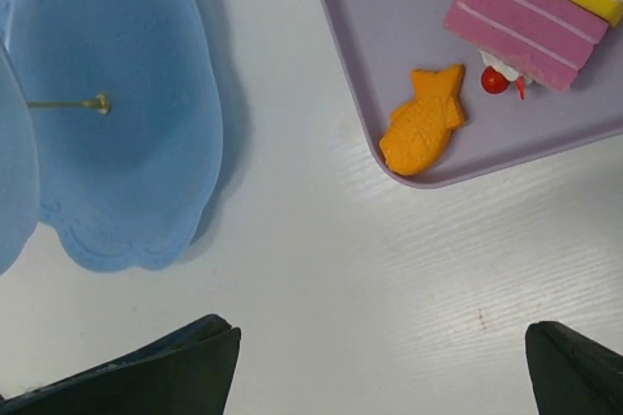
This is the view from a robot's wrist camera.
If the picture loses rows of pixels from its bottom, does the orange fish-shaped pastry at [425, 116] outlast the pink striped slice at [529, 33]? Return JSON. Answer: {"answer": "no"}
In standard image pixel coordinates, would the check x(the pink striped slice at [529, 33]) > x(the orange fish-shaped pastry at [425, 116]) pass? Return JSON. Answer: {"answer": "yes"}
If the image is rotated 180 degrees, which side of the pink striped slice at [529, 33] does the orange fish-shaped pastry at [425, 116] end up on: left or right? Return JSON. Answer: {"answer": "right"}
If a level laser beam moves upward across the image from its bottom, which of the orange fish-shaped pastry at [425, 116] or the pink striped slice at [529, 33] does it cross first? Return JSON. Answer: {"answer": "the orange fish-shaped pastry"}
